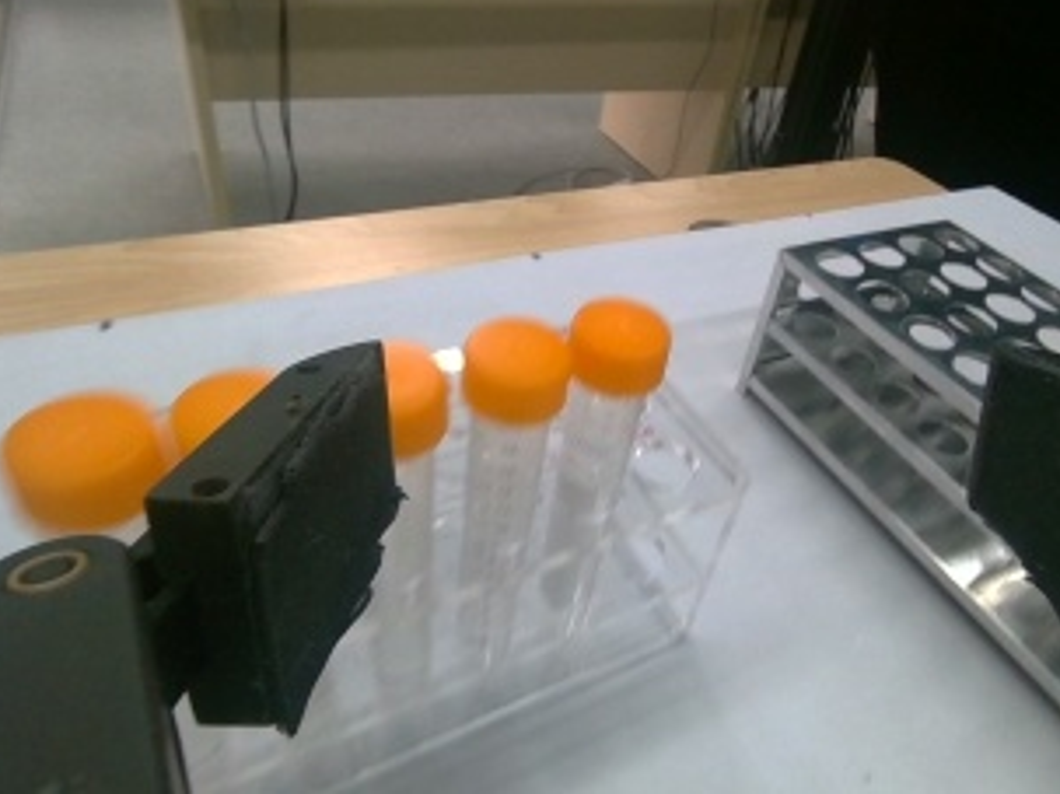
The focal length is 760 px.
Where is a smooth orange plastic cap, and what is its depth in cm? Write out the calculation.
Position in the image: (617, 330)
Endpoints: (571, 346), (669, 346)
Apparent span = 669 - 571 = 98 px
Physical span ~ 2.0 cm
Distance from the camera = focal length * physical span / apparent span = 760 * 2.0 / 98 = 15.5 cm
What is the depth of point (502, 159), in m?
2.084
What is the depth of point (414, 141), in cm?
210.2
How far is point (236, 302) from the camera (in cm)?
37.0
